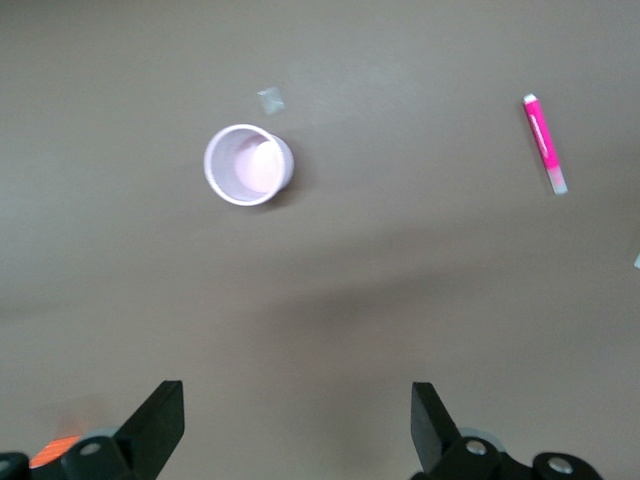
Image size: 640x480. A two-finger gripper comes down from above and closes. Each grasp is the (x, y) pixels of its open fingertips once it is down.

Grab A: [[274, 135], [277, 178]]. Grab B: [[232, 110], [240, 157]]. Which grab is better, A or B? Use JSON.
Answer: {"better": "B", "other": "too_narrow"}

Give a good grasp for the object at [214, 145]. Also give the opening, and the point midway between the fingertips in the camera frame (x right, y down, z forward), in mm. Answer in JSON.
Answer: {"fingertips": [[260, 210], [261, 185]], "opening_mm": 31, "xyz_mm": [-75, -56, 471]}

